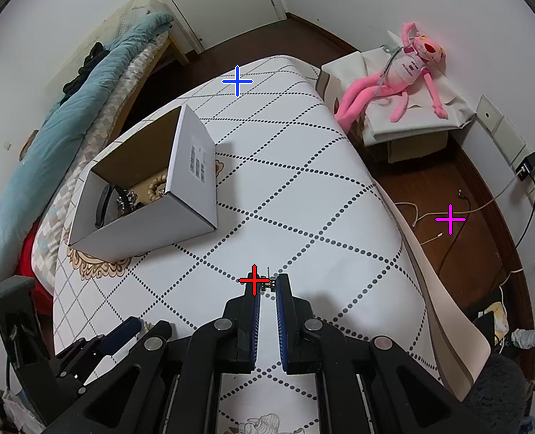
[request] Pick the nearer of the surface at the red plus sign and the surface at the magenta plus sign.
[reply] the surface at the red plus sign
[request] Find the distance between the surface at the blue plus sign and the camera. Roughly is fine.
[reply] roughly 32 centimeters
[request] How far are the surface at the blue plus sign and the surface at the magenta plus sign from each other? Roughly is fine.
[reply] roughly 65 centimeters
